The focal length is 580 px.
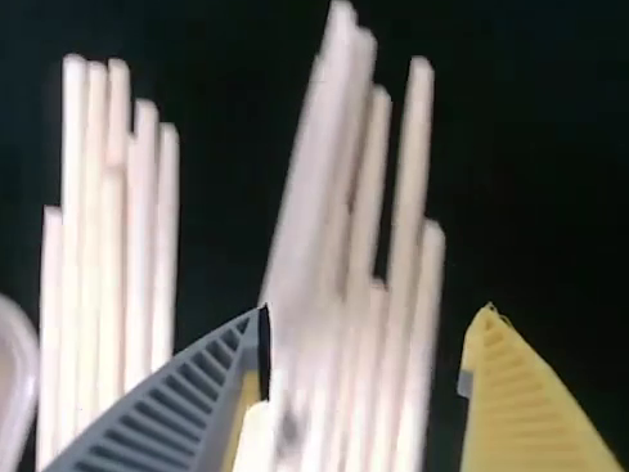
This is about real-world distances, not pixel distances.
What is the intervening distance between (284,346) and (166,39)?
82mm

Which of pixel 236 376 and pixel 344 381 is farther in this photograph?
pixel 344 381

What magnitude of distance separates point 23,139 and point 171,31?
0.166 feet

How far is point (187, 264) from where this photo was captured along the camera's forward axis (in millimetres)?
149

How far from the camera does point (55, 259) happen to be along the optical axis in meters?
0.156

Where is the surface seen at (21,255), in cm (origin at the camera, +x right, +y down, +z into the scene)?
(-8.0, 0.5, 15.8)

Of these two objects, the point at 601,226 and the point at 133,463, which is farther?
the point at 601,226

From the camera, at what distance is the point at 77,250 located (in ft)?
0.504

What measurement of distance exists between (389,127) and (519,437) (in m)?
0.073

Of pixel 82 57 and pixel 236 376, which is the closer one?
pixel 236 376

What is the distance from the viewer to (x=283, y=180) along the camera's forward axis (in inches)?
5.58

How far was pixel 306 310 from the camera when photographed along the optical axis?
0.142 m

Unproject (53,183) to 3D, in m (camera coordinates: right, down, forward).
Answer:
(-0.070, -0.014, 0.155)

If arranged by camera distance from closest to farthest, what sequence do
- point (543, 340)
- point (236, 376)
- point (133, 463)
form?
point (133, 463)
point (236, 376)
point (543, 340)

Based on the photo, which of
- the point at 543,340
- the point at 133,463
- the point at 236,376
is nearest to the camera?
the point at 133,463

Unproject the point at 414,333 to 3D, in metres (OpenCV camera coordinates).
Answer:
(0.023, 0.023, 0.137)

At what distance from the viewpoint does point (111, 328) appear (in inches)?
5.99

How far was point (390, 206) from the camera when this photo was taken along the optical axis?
0.448 ft

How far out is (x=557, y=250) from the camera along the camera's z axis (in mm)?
131

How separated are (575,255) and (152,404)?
0.093 meters

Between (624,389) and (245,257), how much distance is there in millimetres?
90

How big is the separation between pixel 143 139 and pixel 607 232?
0.363 feet

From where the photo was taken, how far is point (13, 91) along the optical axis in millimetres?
155
